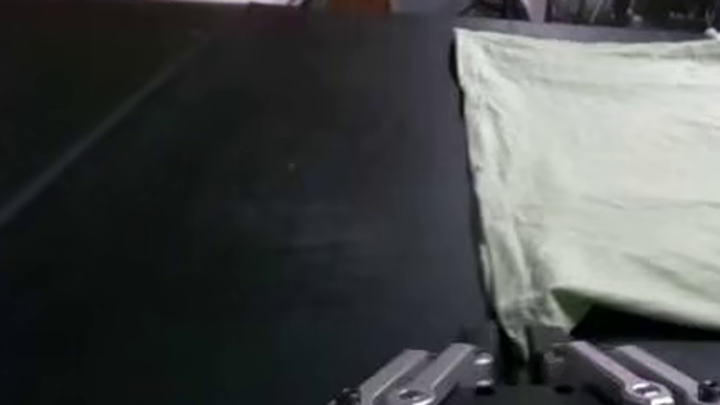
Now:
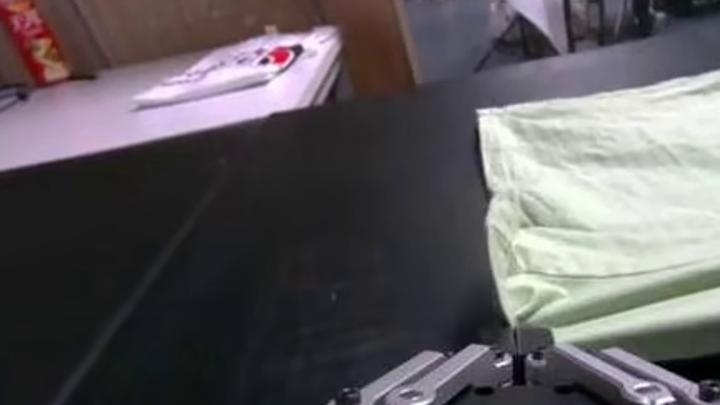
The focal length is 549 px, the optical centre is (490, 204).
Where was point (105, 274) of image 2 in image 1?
[71, 103]
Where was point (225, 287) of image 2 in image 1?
[191, 138]
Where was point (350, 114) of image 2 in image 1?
[330, 20]
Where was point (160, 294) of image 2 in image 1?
[127, 131]
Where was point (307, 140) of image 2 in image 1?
[282, 35]
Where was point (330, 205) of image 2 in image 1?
[298, 95]
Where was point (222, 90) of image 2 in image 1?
out of view
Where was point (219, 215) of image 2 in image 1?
[189, 79]
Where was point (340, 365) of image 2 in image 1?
[291, 217]
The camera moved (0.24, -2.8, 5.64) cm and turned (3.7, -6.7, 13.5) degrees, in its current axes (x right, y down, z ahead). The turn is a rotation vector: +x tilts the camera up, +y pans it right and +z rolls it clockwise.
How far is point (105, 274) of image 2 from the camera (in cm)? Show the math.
Match in image 1: (71, 103)
Lens distortion: small
Without the rotation = (71, 103) rotated by (-3.7, 6.7, -13.5) degrees = (159, 230)
Disparity in x = 159 - 105 = 54 px
Pixels from centre = 159 - 490 = -331 px
Depth = (focal length · move right - pixels from centre · move ahead) / disparity = (549 · 0.24 - (-331) · 5.64) / 54 = (131.76 - (-1866.84)) / 54 = 1998.6 / 54 = 37.0 cm
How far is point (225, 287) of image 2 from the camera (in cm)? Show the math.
Match in image 1: (191, 138)
Lens distortion: small
Without the rotation = (191, 138) rotated by (-3.7, 6.7, -13.5) degrees = (267, 236)
Disparity in y = 236 - 287 = -51 px
Pixels from centre = 236 - 204 = 32 px
Depth = (focal length · move down - pixels from centre · move ahead) / disparity = (549 · (-2.8) - 32 · 5.64) / (-51) = (-1537.2 - 180.48) / (-51) = -1717.68 / (-51) = 33.7 cm
